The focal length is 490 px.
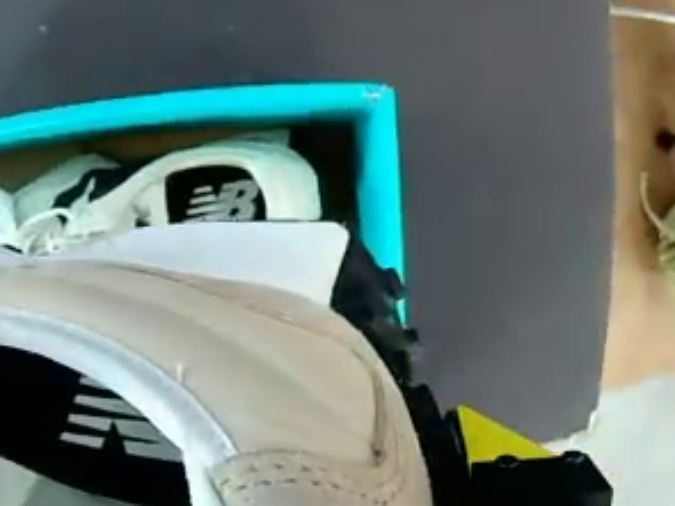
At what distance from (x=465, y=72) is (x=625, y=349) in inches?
51.18

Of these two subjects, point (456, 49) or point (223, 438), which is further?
point (456, 49)

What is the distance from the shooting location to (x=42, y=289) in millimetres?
80

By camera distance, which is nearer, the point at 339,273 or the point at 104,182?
the point at 339,273

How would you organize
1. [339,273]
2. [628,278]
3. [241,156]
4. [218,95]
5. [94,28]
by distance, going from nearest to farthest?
[339,273] → [218,95] → [241,156] → [94,28] → [628,278]

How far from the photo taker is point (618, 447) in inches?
54.23

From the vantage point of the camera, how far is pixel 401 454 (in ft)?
0.246

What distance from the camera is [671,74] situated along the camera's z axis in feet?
3.644

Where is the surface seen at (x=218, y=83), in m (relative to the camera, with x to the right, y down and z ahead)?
(-0.093, -0.125, 0.344)

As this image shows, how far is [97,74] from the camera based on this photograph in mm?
334

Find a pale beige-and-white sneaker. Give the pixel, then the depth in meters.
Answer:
(143, 193), 0.266 meters

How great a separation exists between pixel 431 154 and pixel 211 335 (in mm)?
318

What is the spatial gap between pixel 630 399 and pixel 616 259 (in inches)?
20.19

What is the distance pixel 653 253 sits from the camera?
48.25 inches

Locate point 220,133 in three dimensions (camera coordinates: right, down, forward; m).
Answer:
(-0.086, -0.084, 0.336)

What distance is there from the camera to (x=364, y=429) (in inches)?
2.90

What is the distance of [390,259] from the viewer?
0.240 meters

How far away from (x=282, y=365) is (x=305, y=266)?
0.126 ft
